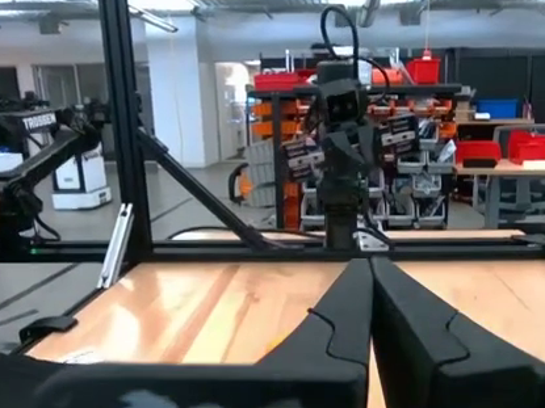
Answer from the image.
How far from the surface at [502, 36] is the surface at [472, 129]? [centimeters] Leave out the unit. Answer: 170.6
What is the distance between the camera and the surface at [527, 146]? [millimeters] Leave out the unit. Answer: 2314
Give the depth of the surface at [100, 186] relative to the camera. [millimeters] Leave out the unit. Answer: 5025
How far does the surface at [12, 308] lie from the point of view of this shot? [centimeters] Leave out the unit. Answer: 268.2
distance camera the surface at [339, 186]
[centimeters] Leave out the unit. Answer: 69.6
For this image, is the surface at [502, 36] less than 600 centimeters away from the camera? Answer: Yes
